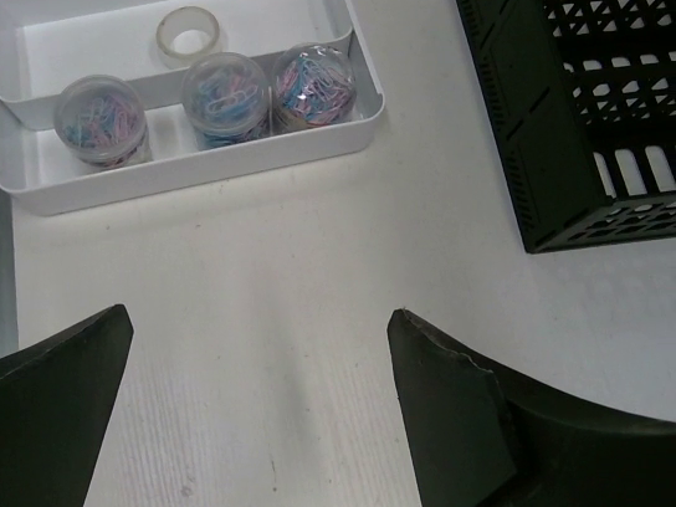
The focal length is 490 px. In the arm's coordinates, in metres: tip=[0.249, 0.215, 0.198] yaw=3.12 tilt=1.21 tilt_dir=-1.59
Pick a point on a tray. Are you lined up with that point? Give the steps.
Tray: pixel (59, 35)
Where the gripper would land if lowered vertically: (265, 379)
Error right in the picture ≈ -0.175 m
Error up in the picture ≈ 0.273 m
Picture right, in the arm's axes = (cos(yaw), sin(yaw)) = (cos(3.12), sin(3.12)) = (-1.000, 0.022)
Picture up, in the arm's axes = (-sin(yaw), cos(yaw)) = (-0.022, -1.000)
Move = error right × picture right + error up × picture up = -0.175 × (-1.000, 0.022) + 0.273 × (-0.022, -1.000) = (0.169, -0.277) m
New position = tip + move = (0.249, 0.215) + (0.169, -0.277) = (0.418, -0.062) m
Length of the move = √(0.169² + (-0.277)²) = 0.324 m
Lined up (within 0.02 m)? 0.324 ≥ 0.02, so no
